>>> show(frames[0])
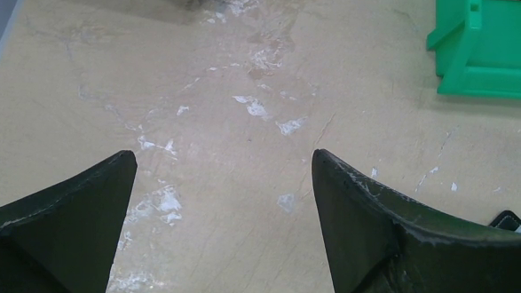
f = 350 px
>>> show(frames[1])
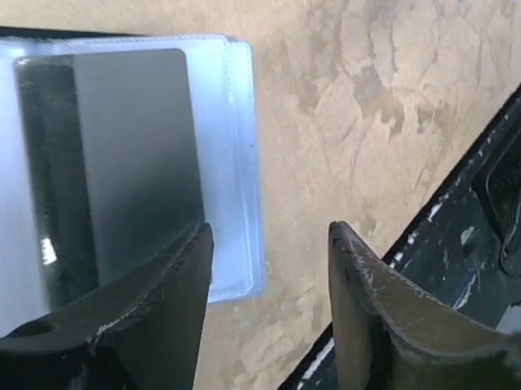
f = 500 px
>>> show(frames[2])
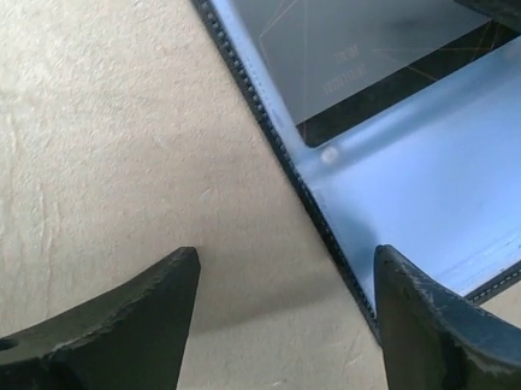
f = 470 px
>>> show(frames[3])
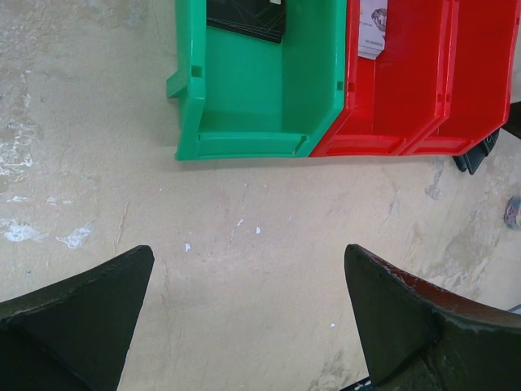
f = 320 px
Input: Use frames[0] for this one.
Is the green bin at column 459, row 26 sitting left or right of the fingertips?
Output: right
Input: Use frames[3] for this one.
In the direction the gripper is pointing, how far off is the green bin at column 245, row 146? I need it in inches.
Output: 4.8 inches
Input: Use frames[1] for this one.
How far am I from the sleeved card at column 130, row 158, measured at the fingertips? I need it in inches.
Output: 2.3 inches
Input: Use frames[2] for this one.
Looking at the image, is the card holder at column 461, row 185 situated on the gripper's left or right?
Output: right
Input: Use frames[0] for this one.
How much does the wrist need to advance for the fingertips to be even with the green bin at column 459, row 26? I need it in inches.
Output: 5.8 inches
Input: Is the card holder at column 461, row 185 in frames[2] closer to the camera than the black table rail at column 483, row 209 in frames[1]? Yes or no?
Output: yes
